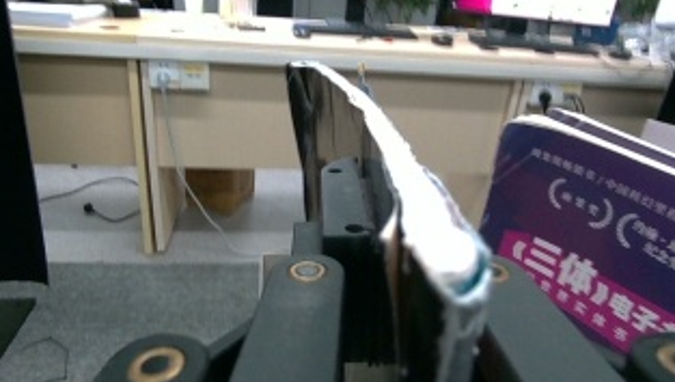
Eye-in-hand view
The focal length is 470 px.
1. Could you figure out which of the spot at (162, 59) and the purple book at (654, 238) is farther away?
The spot at (162, 59), by depth.
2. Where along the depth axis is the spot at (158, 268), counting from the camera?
About 154.0 cm from the camera.
